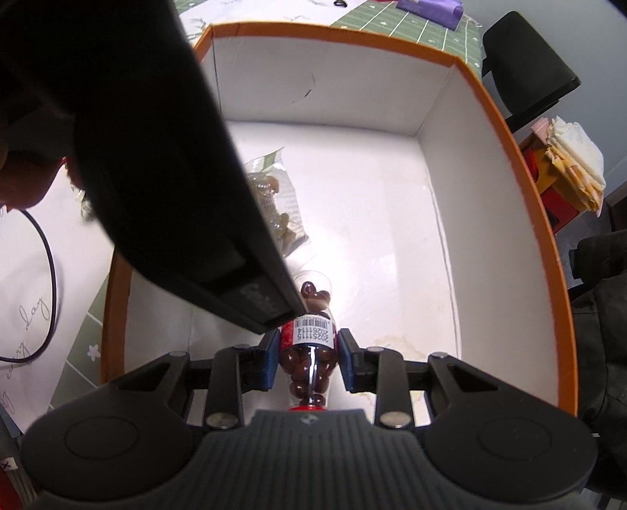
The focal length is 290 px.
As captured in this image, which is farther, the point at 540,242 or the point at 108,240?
the point at 108,240

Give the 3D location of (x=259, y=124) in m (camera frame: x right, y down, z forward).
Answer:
(-0.053, -0.129, 0.270)

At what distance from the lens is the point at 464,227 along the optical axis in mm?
213

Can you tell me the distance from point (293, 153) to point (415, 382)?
0.741ft

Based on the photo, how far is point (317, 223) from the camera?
23.7cm

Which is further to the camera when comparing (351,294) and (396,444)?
(351,294)

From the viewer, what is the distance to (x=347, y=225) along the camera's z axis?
239mm

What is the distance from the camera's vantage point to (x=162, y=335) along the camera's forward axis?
138 millimetres

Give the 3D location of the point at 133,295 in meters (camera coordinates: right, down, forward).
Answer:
(-0.074, 0.016, 0.105)

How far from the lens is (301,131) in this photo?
0.893 ft

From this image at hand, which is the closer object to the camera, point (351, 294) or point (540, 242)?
point (540, 242)

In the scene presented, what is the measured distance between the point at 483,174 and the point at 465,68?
0.10 m

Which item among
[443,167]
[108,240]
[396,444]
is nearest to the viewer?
[396,444]

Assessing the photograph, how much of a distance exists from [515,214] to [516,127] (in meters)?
0.49

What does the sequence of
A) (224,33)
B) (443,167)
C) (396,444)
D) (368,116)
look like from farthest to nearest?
(368,116)
(443,167)
(224,33)
(396,444)

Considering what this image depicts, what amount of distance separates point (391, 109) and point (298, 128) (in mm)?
94

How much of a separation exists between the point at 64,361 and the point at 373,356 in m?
0.24

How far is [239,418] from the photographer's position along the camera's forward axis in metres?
0.06

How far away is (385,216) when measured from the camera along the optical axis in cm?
24.8

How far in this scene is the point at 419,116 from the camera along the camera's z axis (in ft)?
0.86

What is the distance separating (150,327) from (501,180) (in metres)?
0.22

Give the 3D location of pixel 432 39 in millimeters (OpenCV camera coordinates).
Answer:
(234, -425, 432)

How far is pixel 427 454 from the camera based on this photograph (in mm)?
44
